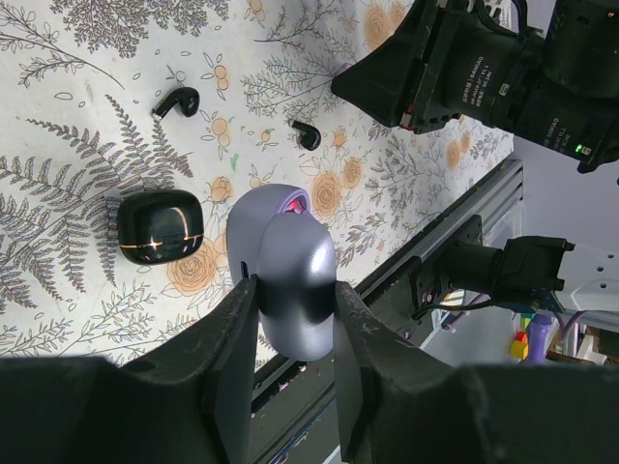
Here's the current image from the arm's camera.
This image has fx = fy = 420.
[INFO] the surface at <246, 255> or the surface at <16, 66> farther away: surface at <16, 66>
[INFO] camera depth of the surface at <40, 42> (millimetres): 207
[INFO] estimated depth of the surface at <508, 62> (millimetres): 264
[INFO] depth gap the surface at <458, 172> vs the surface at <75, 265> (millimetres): 353
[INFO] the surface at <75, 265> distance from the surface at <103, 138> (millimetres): 74
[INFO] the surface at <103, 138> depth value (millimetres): 235
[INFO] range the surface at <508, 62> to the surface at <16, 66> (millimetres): 278
